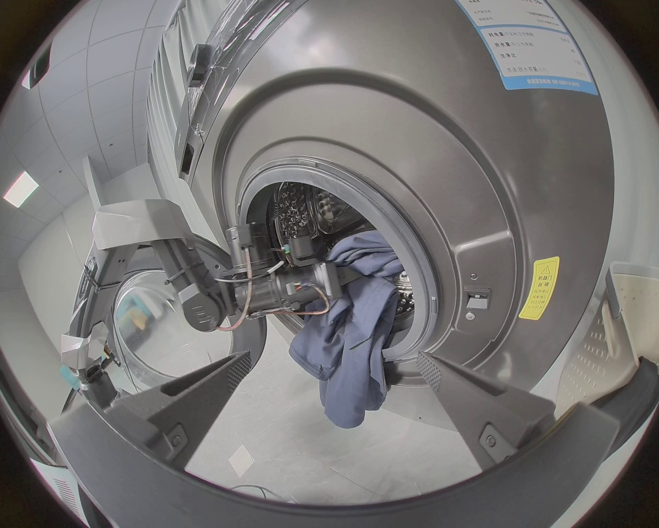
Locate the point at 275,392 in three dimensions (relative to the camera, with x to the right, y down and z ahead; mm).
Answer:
(-216, 504, 590)

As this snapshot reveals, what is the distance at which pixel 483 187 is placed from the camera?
0.254 ft

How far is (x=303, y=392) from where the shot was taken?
55.7 centimetres

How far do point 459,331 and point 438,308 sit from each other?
40mm

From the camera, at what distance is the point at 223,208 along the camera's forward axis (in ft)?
0.961

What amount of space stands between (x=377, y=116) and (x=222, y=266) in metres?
0.352

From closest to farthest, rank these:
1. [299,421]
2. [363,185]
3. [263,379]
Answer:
1. [363,185]
2. [299,421]
3. [263,379]

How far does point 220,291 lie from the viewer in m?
0.196

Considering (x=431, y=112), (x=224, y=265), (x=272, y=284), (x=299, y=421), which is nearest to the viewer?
(x=431, y=112)

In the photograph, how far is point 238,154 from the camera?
0.619 ft

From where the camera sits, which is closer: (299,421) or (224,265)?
(224,265)

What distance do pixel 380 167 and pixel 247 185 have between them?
17.1 centimetres

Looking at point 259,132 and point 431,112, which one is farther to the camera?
point 259,132

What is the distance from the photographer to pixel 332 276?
0.219 meters

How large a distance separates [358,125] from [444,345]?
0.222 m

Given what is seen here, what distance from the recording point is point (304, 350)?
263mm

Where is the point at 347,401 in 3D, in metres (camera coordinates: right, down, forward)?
(0.028, 0.215, 0.236)

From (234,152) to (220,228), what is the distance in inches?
7.58

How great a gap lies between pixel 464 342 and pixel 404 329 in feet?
0.346

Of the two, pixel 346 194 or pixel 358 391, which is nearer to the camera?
pixel 346 194

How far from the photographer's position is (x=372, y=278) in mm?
233

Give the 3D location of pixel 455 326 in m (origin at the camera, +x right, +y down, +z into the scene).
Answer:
(0.120, 0.060, 0.144)

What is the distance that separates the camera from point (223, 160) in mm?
210
